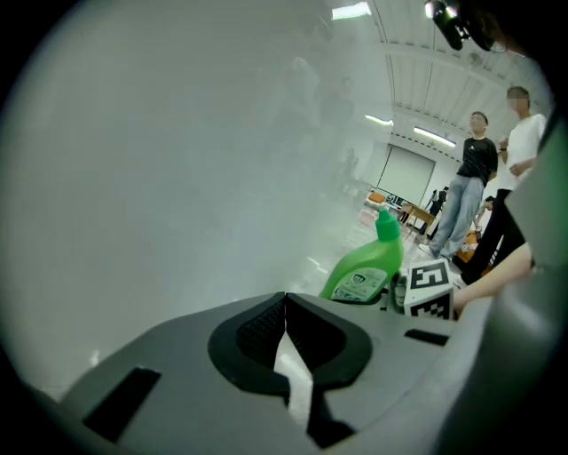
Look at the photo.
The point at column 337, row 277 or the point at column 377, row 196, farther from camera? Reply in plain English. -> Looks like the point at column 377, row 196.
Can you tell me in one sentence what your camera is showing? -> A fisheye view past a gripper's dark jaws shows a green bottle and a black-and-white marker cube beside a plain pale surface, with people standing in a room behind.
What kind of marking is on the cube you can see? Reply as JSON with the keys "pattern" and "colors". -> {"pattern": "square fiducial marker", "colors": ["black", "white"]}
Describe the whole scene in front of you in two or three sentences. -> A gripper with dark jaws is in the foreground, and a large, plain pale surface fills much of the left side of the view. To the right are a green bottle and a cube with printed markers, with someone's arm reaching in near the cube. Further back, two people stand in a bright room with ceiling lights.
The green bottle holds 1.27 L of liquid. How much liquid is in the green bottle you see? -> 1.27 L
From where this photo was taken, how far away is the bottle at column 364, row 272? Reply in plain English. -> About 17.7 cm.
